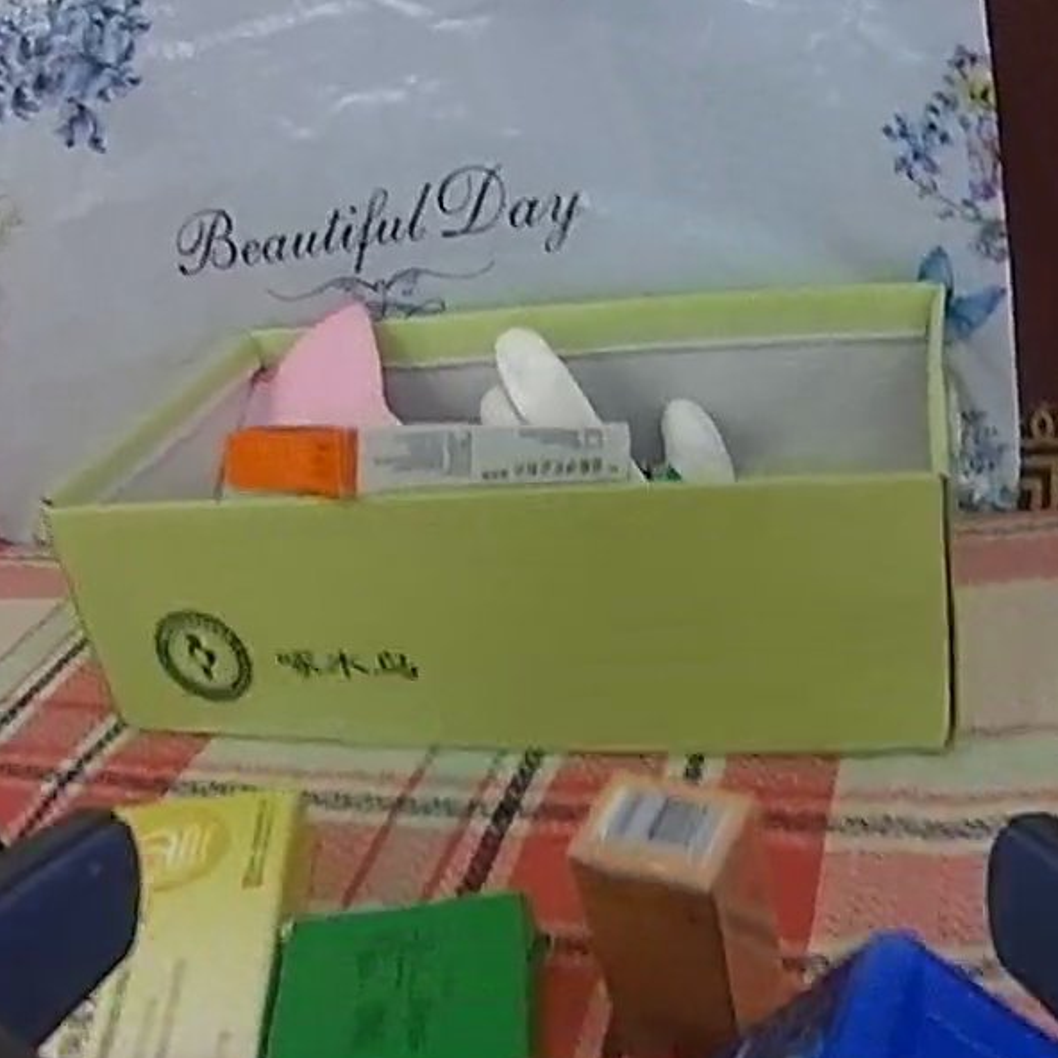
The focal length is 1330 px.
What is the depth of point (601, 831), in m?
0.243
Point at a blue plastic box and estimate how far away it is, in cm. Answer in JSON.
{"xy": [896, 1053], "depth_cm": 19.8}
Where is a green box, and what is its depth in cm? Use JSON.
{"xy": [778, 608], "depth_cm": 34.7}
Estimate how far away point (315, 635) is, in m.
0.392
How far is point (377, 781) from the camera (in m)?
0.392
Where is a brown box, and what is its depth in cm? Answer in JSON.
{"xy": [667, 858], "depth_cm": 23.3}
